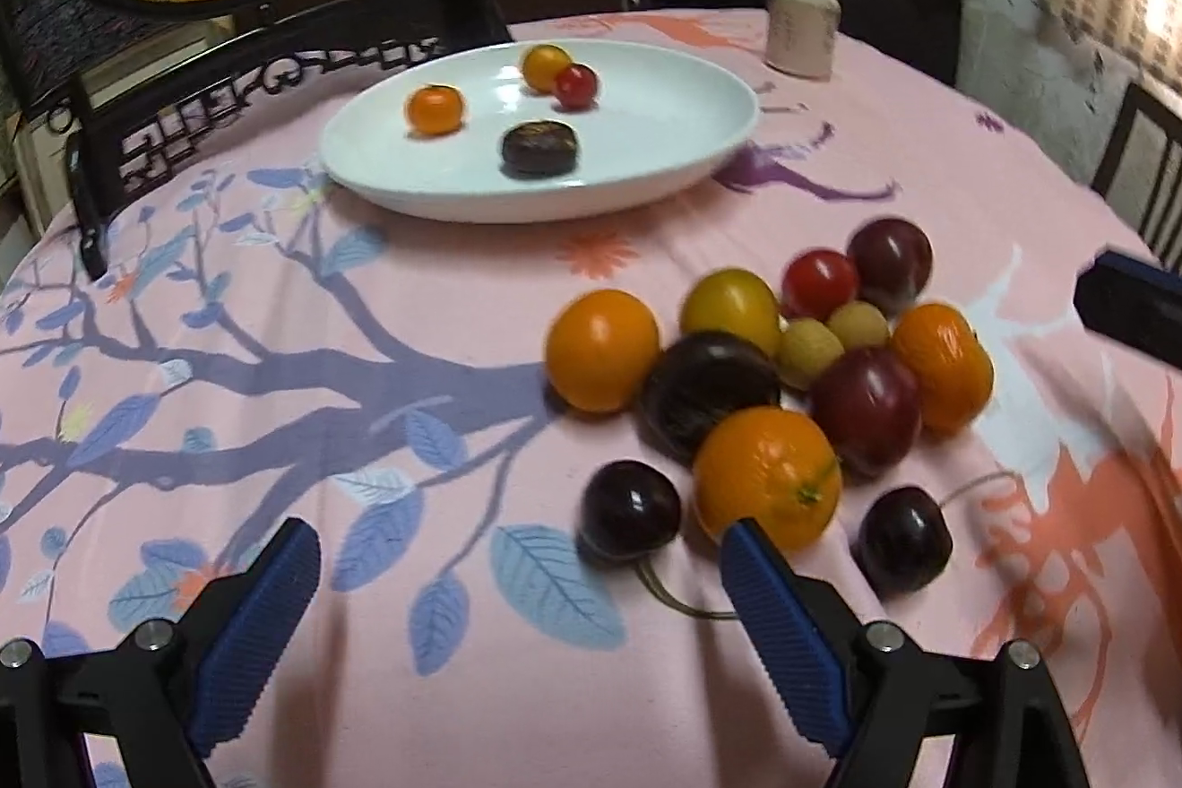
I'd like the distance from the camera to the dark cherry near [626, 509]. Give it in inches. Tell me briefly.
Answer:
Looking through the camera, the dark cherry near [626, 509] is about 5.1 in away.
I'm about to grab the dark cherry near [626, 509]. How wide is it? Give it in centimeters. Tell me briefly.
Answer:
The breadth of the dark cherry near [626, 509] is about 2.6 cm.
